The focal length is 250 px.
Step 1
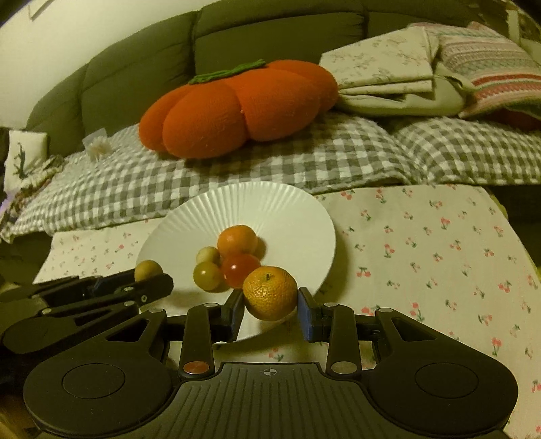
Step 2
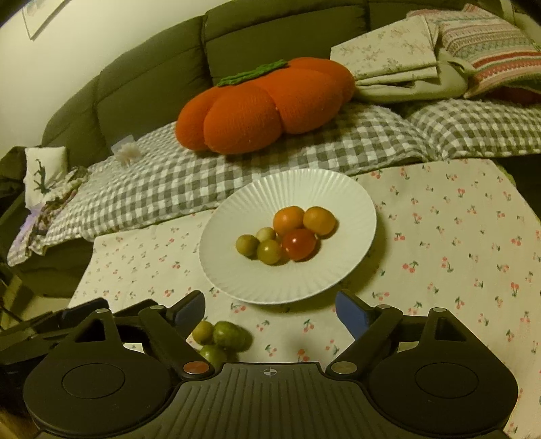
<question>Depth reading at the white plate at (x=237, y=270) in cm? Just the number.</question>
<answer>27.7</answer>
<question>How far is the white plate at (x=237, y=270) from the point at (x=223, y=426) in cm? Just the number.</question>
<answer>24.1</answer>
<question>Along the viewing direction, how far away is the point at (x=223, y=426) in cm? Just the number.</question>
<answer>3.8</answer>
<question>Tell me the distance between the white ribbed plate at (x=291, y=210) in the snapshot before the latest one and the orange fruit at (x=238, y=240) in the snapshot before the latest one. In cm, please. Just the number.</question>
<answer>7.0</answer>
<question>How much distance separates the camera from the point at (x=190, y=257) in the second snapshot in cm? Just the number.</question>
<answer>34.9</answer>
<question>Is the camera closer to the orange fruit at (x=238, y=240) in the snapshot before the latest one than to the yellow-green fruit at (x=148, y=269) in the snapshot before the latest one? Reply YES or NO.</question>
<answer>NO</answer>
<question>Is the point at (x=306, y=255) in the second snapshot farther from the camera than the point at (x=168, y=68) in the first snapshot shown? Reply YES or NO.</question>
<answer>NO</answer>
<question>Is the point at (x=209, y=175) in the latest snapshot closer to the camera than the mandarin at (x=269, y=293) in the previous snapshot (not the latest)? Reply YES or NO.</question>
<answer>NO</answer>
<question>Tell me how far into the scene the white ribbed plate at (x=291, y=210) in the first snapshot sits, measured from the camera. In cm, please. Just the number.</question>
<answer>27.7</answer>
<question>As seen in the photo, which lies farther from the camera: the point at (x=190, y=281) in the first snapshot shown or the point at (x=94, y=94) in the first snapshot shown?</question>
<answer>point at (x=94, y=94) in the first snapshot shown</answer>
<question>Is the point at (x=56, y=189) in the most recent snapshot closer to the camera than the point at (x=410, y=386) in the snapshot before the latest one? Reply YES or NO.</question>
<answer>NO</answer>
